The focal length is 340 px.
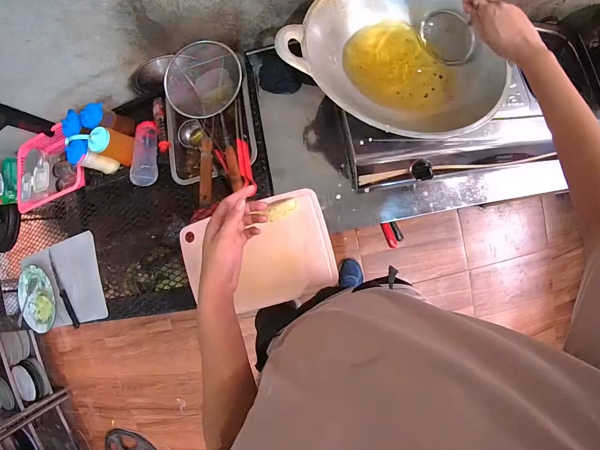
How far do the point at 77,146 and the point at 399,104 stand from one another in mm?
729

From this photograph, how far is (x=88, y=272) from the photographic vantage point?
801 mm

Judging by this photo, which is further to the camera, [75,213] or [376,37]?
[75,213]

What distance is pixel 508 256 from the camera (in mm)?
1384

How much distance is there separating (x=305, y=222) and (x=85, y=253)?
2.063ft

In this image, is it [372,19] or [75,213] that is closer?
[372,19]

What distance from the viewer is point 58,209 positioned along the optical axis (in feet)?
2.806

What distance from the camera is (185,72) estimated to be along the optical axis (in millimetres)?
745

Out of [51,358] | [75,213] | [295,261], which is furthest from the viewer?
[51,358]

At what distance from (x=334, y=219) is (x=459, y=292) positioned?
38.03 inches

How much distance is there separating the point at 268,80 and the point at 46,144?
713mm

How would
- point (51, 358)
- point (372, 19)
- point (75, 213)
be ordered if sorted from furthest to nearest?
point (51, 358) → point (75, 213) → point (372, 19)

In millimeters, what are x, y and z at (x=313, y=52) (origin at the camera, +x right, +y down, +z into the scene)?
(18, -299, 529)

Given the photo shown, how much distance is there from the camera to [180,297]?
79.2 centimetres

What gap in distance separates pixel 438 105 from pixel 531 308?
1.281m

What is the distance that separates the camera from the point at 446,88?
59.3cm

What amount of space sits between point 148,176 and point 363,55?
0.530 meters

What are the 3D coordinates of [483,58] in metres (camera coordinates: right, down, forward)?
(0.343, -0.330, 0.522)

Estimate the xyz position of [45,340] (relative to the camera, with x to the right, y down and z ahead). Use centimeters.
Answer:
(-162.5, 67.2, 158.0)

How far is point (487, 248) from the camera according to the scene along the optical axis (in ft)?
4.609

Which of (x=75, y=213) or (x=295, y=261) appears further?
(x=75, y=213)

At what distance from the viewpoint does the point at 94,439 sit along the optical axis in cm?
155.6

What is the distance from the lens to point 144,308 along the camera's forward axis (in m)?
0.780
